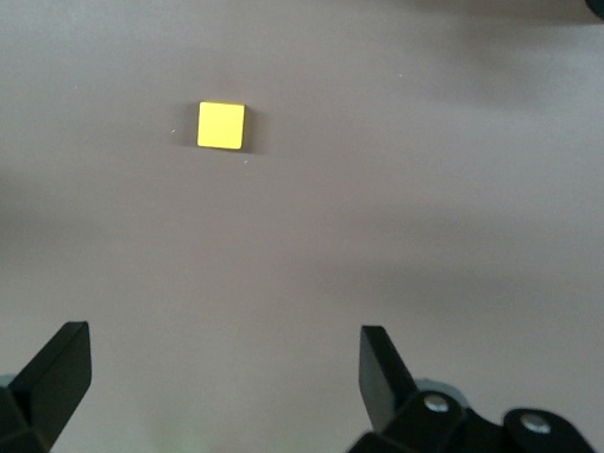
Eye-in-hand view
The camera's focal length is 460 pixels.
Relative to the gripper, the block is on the left.
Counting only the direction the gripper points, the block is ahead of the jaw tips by 14.4 in.
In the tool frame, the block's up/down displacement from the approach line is 2.9 in up.
